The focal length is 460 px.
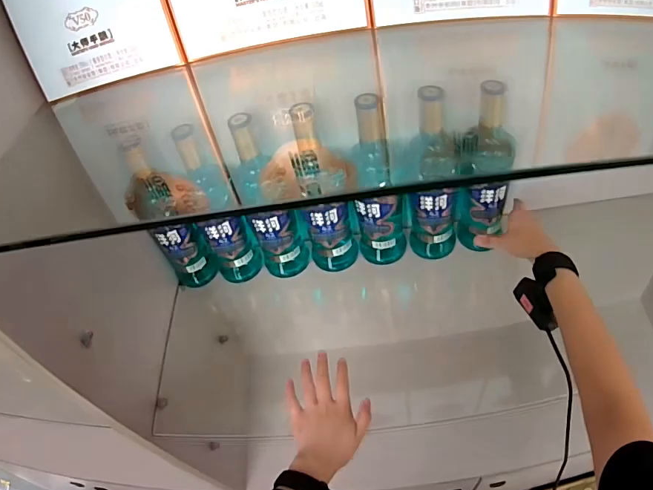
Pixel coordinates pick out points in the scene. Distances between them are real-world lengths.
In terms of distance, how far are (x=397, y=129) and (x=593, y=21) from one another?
28.9cm

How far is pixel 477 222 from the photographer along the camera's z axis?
64.4cm

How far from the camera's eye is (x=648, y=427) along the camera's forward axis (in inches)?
11.15

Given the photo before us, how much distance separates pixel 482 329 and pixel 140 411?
637mm

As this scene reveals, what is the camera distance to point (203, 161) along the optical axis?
58.1cm

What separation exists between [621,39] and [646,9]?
47mm

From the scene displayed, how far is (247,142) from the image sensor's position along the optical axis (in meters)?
0.551

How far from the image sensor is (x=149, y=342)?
622 mm

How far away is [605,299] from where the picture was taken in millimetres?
966

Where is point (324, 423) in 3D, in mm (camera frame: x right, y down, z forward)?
(-4, 214, 517)

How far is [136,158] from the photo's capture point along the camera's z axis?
1.872 feet

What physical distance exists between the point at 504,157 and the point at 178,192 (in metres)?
0.406

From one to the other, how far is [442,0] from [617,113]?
0.243 metres

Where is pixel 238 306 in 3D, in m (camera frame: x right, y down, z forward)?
(-0.161, 0.112, 0.822)

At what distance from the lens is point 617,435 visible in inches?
11.72

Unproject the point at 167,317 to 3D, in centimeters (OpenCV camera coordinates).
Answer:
(-25.1, 11.6, 68.7)

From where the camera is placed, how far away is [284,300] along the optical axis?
809 millimetres
